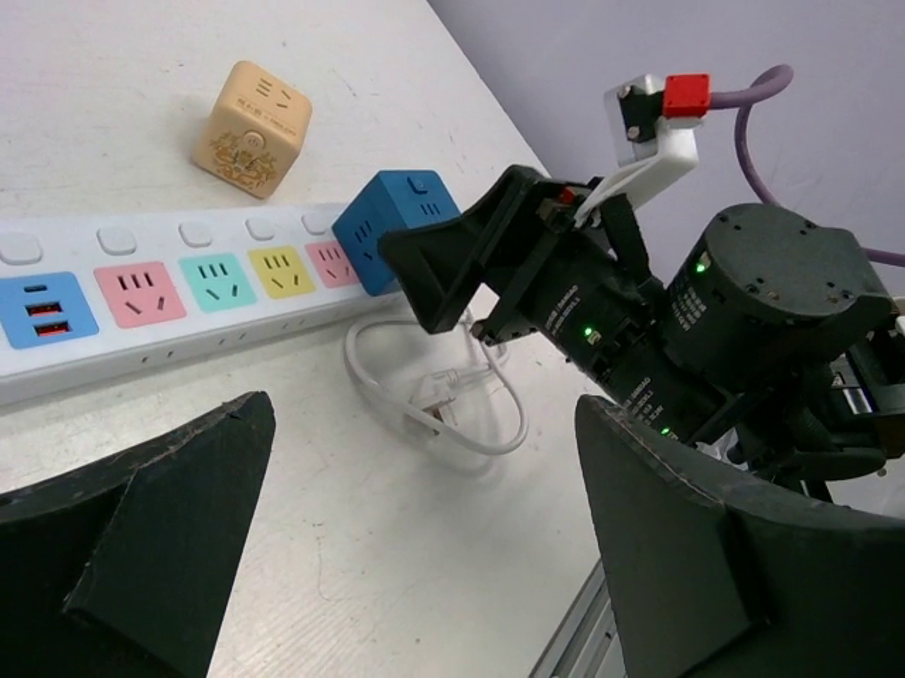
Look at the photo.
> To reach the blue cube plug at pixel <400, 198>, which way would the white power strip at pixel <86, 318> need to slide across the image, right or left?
right
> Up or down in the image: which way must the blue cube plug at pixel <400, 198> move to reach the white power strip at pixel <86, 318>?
down
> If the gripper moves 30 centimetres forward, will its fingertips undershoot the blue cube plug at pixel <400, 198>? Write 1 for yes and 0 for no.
0
